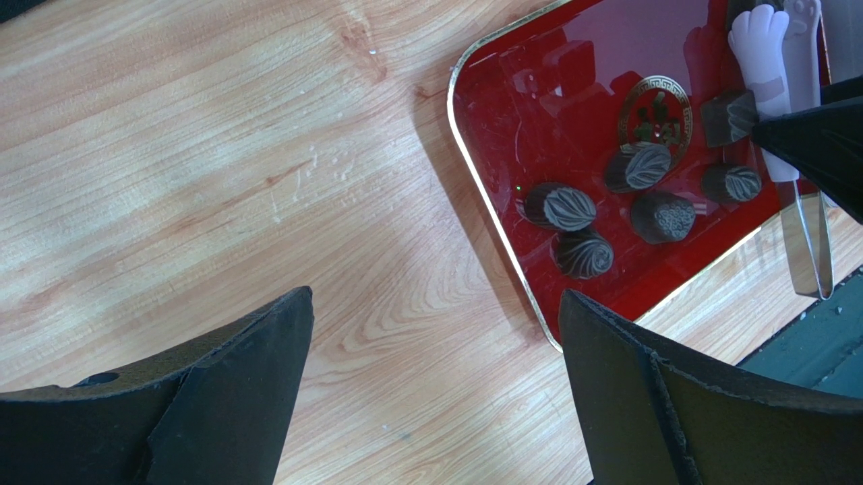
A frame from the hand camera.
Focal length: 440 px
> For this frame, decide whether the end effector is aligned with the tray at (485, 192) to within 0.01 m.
no
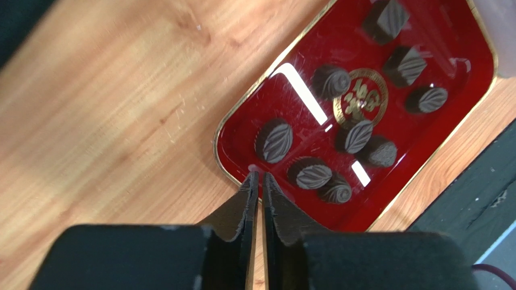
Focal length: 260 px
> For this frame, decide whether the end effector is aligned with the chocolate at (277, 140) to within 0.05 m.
yes
